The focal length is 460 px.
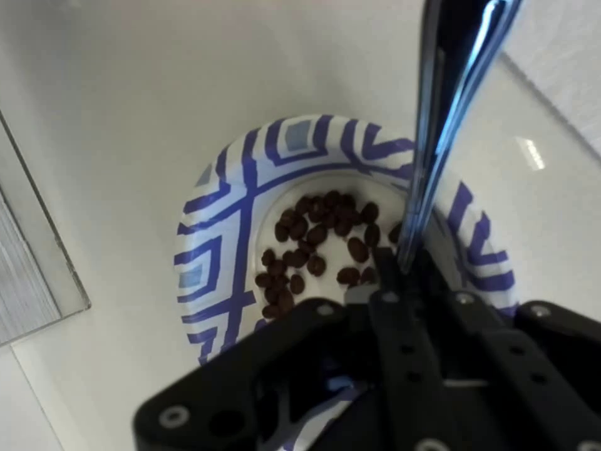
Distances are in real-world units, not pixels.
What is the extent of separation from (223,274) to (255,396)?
140mm

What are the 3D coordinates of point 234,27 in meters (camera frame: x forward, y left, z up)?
(0.217, 0.031, 0.093)

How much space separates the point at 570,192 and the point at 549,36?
5.6cm

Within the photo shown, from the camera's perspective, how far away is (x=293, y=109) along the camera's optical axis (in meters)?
0.212

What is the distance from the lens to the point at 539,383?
85 mm

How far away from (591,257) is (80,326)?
0.316 m

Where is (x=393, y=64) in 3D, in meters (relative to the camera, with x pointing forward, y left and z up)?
(0.186, -0.038, 0.065)

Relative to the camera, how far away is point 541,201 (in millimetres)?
171

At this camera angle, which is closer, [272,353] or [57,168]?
[272,353]

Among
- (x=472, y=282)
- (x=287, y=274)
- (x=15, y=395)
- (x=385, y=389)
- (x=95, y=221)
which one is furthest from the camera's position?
(x=15, y=395)

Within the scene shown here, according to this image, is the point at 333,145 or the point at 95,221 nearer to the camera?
the point at 333,145

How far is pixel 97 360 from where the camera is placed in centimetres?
33.1

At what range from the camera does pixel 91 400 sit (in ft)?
1.139

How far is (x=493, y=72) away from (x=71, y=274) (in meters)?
0.284

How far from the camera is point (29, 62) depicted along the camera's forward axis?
0.293m

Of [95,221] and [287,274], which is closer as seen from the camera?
[287,274]

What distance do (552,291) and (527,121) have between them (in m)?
0.066

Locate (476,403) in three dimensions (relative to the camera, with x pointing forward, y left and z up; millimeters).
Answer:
(88, -34, -35)

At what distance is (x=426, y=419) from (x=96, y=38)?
0.878 feet

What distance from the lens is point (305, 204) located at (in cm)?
21.4

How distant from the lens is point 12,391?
13.28 inches

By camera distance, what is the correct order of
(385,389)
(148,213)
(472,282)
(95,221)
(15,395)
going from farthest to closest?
(15,395) → (95,221) → (148,213) → (472,282) → (385,389)

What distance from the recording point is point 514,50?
0.539 ft
